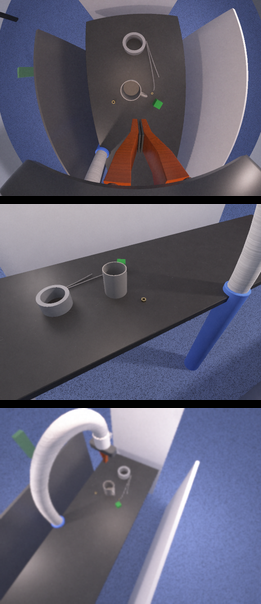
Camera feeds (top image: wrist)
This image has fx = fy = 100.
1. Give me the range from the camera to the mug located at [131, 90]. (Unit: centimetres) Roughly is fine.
49cm
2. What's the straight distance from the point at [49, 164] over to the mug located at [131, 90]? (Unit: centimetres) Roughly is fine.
269cm
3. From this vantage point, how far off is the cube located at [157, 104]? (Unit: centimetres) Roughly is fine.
47cm
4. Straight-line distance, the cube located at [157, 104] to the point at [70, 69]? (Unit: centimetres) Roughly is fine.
72cm
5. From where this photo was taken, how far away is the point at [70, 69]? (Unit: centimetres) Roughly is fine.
73cm
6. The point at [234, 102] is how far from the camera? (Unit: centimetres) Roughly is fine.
33cm
